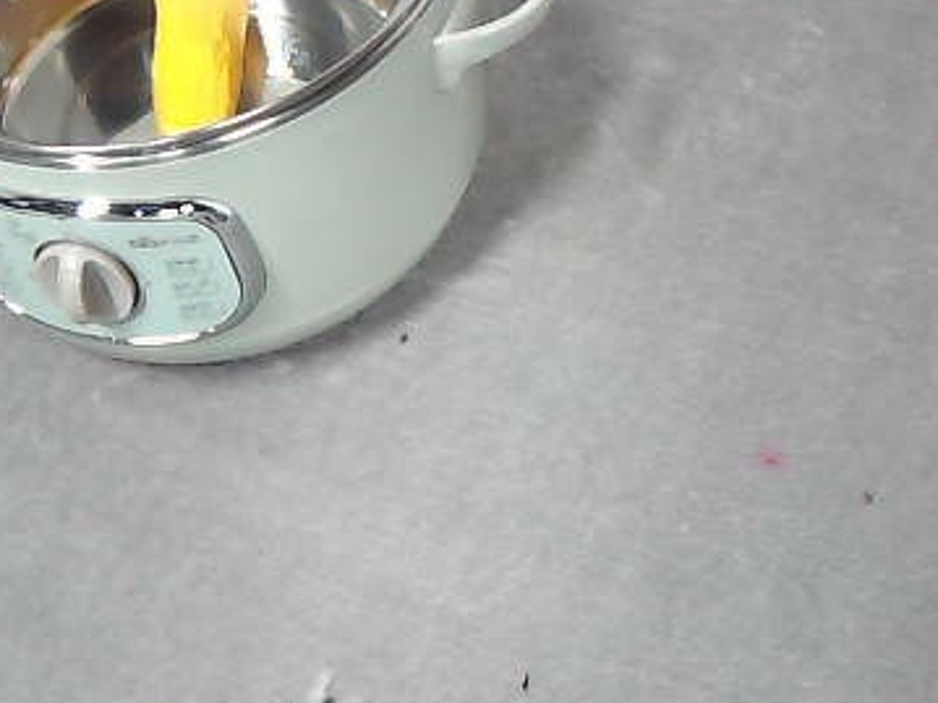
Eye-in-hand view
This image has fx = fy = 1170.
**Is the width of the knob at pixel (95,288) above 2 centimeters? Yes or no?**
Yes

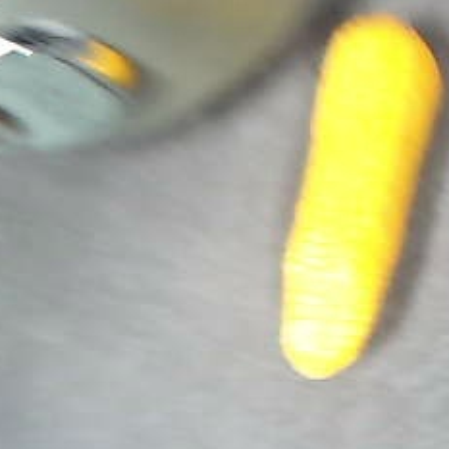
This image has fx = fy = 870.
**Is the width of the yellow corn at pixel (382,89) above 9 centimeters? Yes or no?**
No

